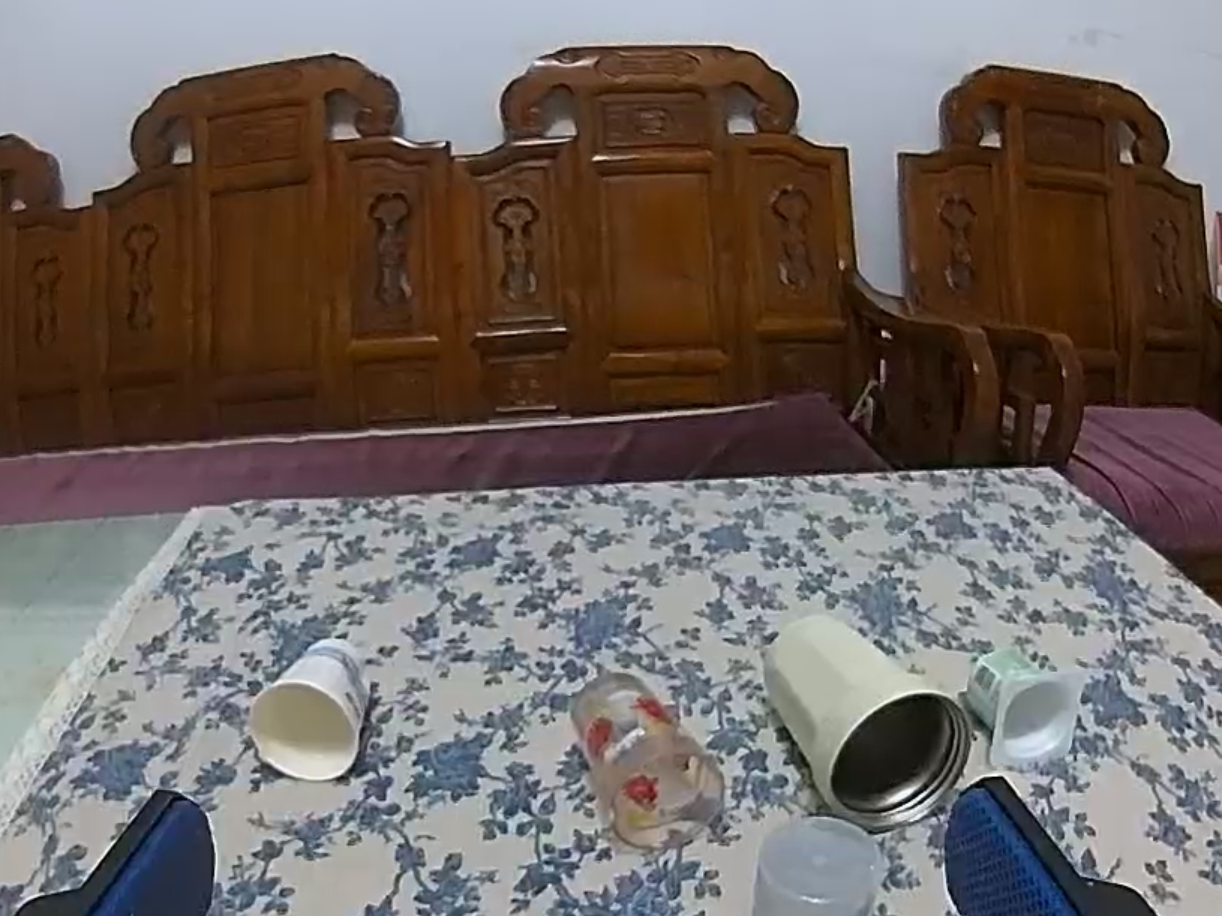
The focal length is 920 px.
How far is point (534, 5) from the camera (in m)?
1.443
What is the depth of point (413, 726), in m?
0.603
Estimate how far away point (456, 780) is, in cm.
55.2
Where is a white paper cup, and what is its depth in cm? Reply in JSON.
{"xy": [312, 717], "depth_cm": 54.1}
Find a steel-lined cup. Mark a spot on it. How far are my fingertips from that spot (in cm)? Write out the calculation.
Where the fingertips would meet: pixel (581, 775), depth ~ 13.1 cm
Steel-lined cup: pixel (886, 744), depth ~ 52.1 cm
Ahead = object depth - fingertip depth = 52.1 - 13.1 = 39.0 cm
Right of the fingertips ~ 18.1 cm
Down from the fingertips ~ 9.0 cm
Straight-line distance = sqrt(ahead**2 + right**2 + down**2) = sqrt(39.0**2 + 18.1**2 + 9.0**2) = 43.9 cm
